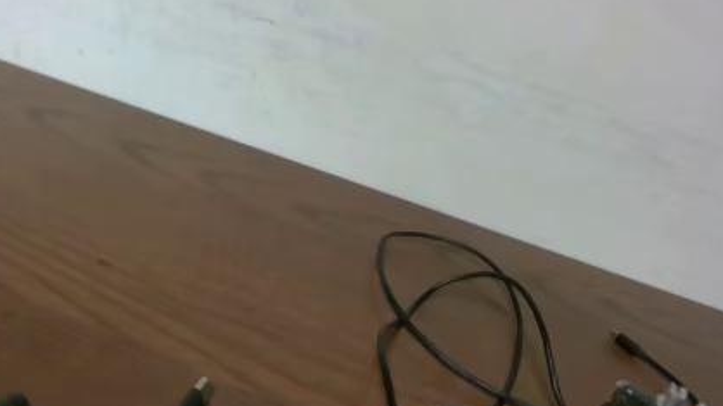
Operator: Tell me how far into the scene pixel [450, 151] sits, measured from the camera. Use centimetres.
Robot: Somewhere near 59.3 cm.
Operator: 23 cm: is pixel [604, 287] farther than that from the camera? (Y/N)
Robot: Y
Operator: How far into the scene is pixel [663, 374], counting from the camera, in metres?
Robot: It's roughly 0.465 m from the lens.
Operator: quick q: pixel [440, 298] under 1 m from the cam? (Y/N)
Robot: Y
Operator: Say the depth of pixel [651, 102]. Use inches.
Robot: The camera is 21.3 in from pixel [651, 102].
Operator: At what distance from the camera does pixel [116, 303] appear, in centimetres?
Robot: 35.0 cm, roughly.
